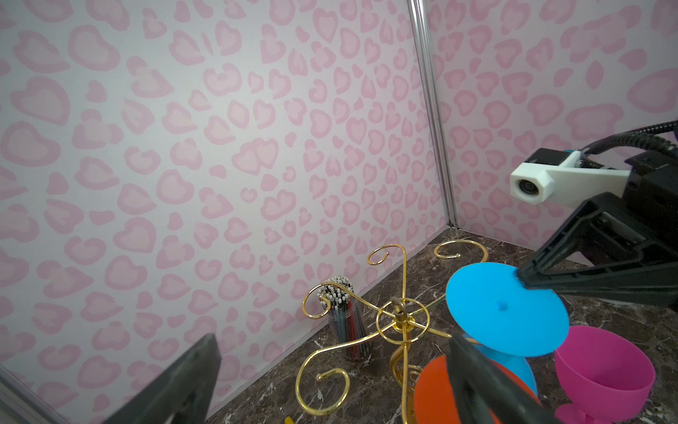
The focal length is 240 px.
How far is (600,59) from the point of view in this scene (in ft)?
1.590

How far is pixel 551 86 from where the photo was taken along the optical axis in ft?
1.844

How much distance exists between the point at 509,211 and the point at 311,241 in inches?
25.48

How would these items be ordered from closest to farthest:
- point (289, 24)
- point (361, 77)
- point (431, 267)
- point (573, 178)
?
point (573, 178) < point (289, 24) < point (361, 77) < point (431, 267)

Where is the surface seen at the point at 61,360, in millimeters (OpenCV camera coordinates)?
(-542, 281, 477)

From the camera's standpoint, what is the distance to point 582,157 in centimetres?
22.7

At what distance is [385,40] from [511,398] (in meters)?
0.840

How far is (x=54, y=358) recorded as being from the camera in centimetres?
47.1

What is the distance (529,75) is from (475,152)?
23.6cm

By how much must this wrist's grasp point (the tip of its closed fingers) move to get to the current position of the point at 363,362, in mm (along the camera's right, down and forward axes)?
(83, 290, 481)

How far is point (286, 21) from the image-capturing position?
1.914ft

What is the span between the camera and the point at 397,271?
80.7cm

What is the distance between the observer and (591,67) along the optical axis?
0.499 m

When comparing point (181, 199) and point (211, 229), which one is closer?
point (181, 199)

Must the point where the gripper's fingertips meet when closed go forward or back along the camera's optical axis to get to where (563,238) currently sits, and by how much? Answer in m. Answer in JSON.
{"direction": "forward", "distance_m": 0.092}

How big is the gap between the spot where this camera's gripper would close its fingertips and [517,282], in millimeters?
179

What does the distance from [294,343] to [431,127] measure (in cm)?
80.3

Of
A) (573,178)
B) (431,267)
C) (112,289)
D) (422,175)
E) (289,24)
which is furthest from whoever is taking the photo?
(422,175)

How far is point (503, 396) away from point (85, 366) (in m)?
0.752

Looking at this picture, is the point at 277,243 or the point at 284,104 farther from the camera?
the point at 277,243

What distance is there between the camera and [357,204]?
0.754 meters

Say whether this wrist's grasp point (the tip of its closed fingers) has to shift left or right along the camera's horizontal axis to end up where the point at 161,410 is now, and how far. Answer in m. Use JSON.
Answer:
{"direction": "left", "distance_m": 0.045}

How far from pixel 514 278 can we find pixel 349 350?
0.476m

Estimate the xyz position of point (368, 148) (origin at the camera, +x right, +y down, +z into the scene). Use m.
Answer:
(0.121, -0.184, 0.742)

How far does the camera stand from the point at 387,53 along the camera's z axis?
2.355 feet

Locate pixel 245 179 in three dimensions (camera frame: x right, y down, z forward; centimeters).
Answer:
(-21.1, -7.5, 59.4)

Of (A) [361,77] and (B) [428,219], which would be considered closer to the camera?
(A) [361,77]
